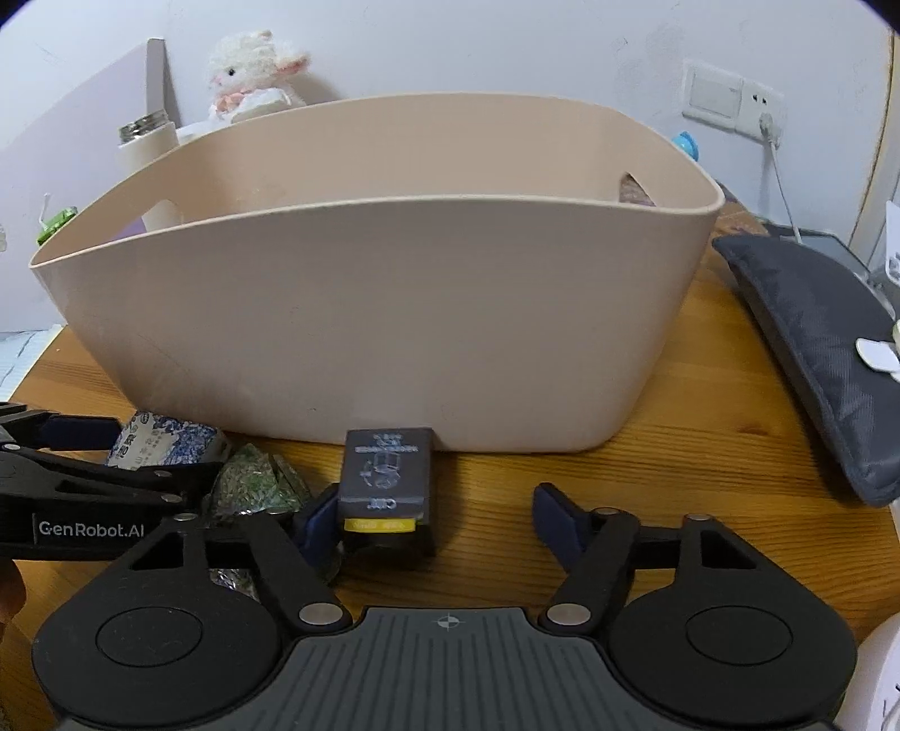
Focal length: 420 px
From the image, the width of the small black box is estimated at 30 mm.
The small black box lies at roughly 141 mm from the camera.
